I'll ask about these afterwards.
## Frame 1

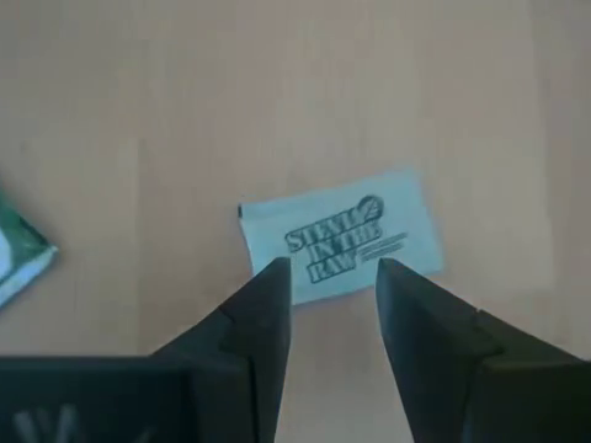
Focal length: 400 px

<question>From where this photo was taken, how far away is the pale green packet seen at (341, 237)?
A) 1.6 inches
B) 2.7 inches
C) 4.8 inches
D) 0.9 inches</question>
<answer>C) 4.8 inches</answer>
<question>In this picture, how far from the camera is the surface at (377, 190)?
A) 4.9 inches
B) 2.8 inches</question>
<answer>A) 4.9 inches</answer>
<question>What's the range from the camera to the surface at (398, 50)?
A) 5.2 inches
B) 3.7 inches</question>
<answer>A) 5.2 inches</answer>
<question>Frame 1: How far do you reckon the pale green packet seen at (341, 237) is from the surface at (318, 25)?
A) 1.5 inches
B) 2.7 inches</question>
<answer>B) 2.7 inches</answer>
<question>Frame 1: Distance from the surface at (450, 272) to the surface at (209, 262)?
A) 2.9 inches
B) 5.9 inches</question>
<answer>A) 2.9 inches</answer>
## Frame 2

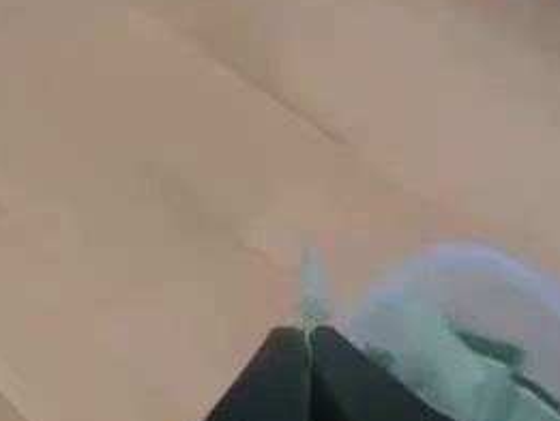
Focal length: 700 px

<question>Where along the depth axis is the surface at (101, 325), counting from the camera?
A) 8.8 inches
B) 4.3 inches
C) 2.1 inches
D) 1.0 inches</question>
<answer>A) 8.8 inches</answer>
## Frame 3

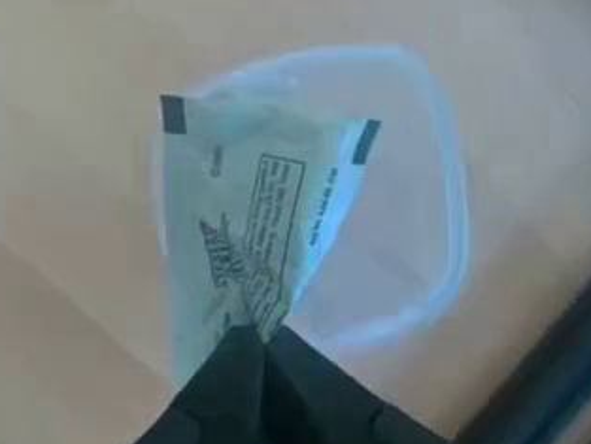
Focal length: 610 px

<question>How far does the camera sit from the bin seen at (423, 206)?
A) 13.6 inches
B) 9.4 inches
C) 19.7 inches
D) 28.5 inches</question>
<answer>B) 9.4 inches</answer>
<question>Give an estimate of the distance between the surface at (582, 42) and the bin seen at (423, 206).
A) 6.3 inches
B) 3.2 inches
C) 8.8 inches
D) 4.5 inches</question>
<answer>B) 3.2 inches</answer>
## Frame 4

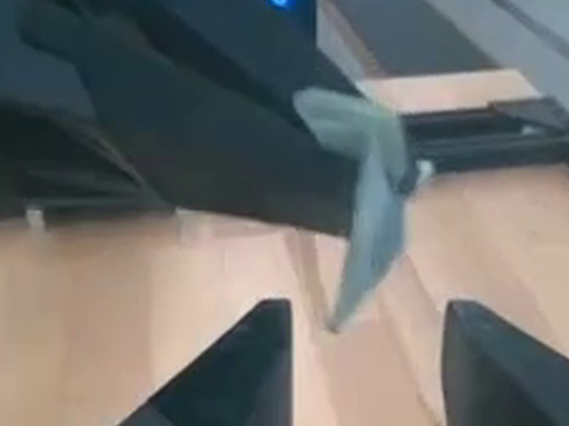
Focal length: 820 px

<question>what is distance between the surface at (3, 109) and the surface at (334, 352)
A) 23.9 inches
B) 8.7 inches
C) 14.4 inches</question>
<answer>C) 14.4 inches</answer>
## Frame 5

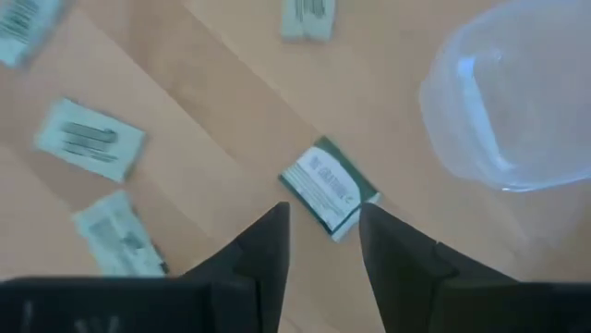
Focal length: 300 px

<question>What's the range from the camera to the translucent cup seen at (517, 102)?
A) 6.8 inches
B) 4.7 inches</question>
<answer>A) 6.8 inches</answer>
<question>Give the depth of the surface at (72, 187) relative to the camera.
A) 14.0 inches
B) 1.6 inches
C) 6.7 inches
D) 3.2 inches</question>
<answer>C) 6.7 inches</answer>
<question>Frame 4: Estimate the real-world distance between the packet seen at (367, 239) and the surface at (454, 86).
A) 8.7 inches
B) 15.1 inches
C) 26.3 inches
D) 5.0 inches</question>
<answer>C) 26.3 inches</answer>
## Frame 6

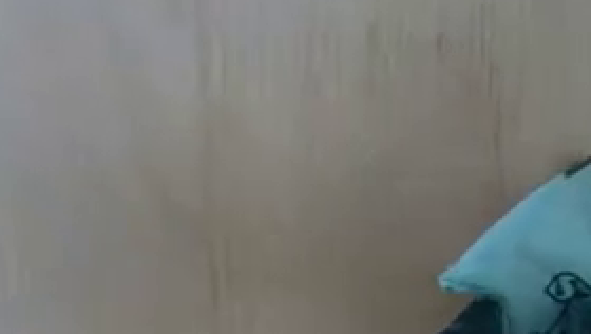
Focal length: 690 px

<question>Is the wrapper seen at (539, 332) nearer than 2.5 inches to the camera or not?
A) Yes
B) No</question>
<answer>B) No</answer>
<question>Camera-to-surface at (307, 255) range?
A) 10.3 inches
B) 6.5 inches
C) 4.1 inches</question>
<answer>C) 4.1 inches</answer>
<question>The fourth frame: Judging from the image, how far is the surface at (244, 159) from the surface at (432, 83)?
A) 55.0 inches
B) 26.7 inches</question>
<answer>B) 26.7 inches</answer>
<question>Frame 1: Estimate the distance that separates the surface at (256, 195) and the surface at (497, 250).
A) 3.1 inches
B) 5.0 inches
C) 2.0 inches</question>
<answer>A) 3.1 inches</answer>
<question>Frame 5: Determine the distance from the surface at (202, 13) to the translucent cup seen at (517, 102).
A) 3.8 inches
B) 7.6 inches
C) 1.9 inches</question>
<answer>B) 7.6 inches</answer>
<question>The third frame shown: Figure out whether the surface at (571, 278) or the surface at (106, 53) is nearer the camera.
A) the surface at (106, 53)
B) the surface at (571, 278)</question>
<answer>A) the surface at (106, 53)</answer>
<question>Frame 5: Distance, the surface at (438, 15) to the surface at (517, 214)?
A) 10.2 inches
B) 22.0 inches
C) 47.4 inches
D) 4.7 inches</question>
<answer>D) 4.7 inches</answer>
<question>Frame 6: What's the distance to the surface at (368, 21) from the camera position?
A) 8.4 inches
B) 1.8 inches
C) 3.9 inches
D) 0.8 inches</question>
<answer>C) 3.9 inches</answer>
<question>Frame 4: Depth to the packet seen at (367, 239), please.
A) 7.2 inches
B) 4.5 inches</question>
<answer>B) 4.5 inches</answer>
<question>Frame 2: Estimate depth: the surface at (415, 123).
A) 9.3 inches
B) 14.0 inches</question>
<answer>A) 9.3 inches</answer>
